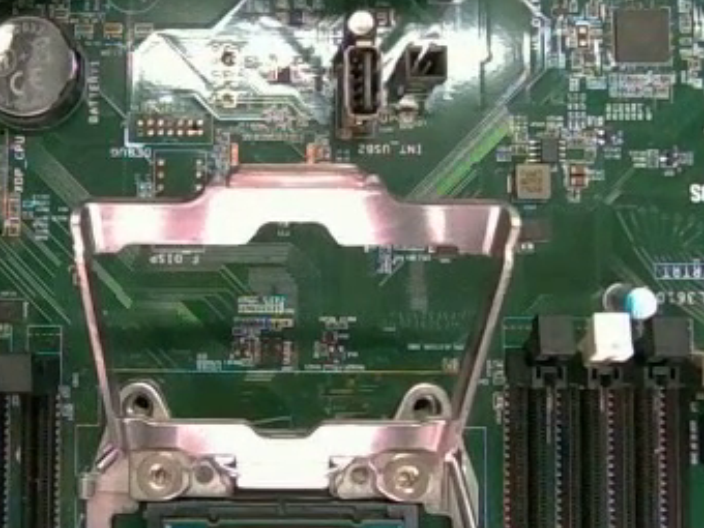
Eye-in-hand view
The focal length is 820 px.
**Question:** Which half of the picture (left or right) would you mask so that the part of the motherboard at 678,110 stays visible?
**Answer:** Left

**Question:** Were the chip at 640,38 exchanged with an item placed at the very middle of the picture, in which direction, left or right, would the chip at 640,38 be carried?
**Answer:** Left

